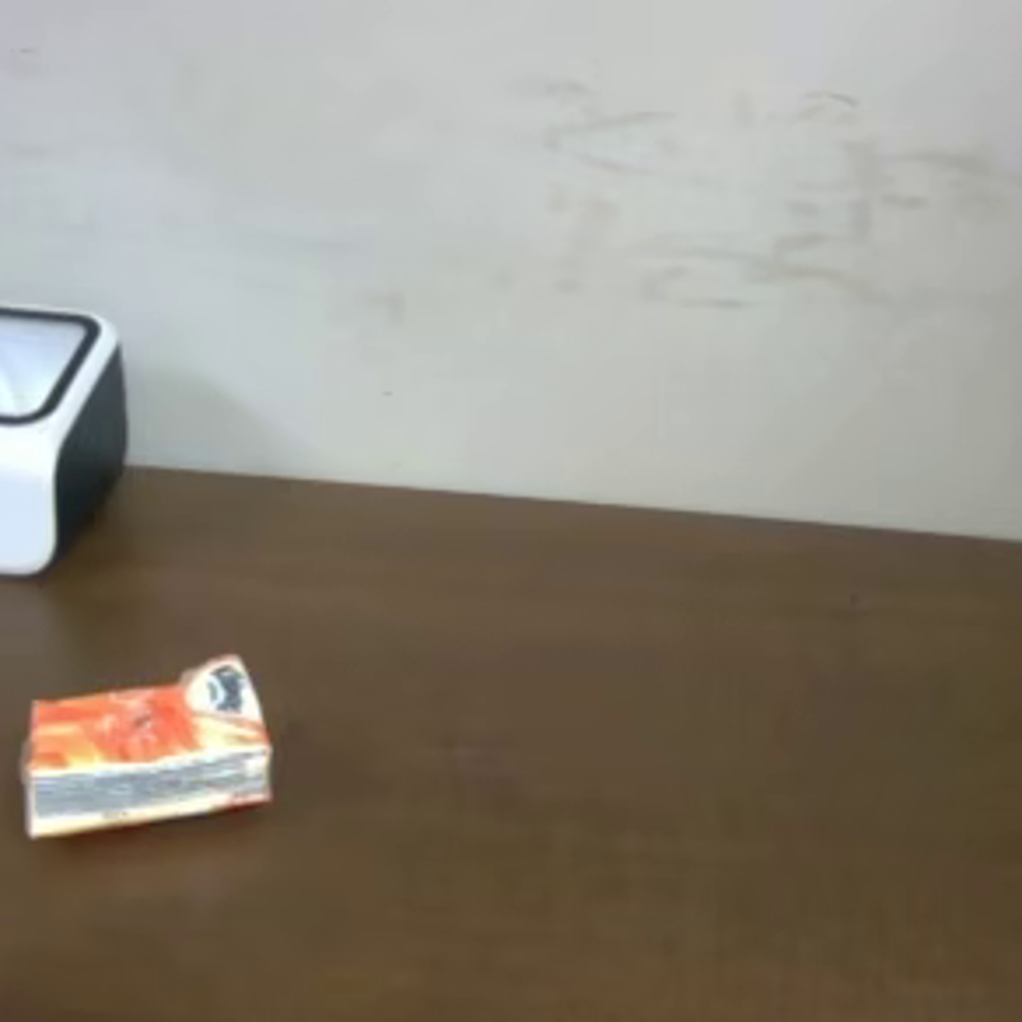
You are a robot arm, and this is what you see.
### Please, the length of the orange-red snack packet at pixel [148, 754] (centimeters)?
7.2 cm

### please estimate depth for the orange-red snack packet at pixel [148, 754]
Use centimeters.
35.5 cm

